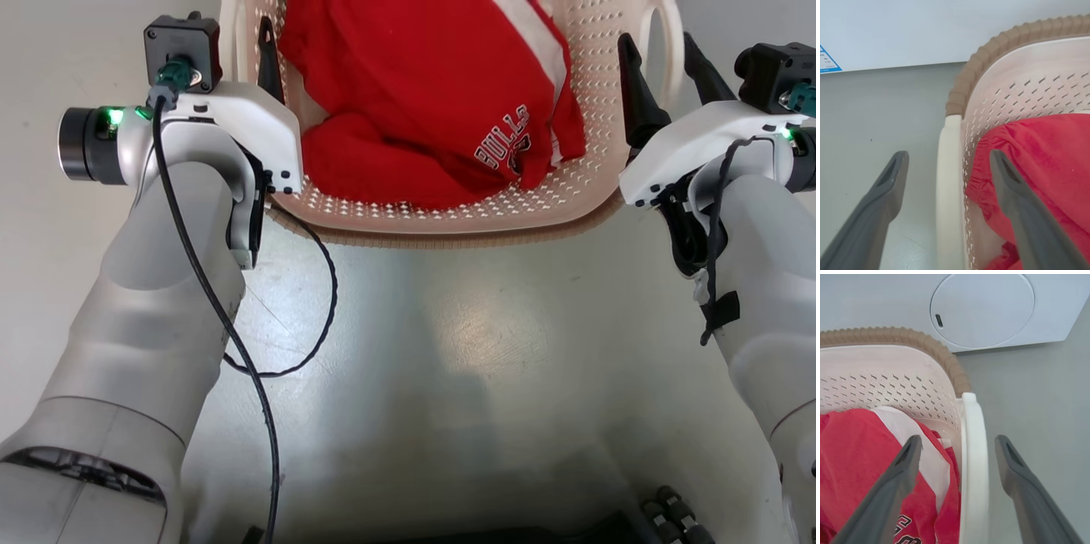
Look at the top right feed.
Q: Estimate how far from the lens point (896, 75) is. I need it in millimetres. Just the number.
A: 252
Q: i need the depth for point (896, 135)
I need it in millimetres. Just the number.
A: 235
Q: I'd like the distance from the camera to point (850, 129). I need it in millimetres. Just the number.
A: 238
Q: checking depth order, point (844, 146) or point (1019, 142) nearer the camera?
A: point (1019, 142)
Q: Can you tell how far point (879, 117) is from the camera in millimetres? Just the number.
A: 241
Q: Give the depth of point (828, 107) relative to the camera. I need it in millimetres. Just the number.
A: 242
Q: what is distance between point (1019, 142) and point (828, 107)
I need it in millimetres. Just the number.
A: 221
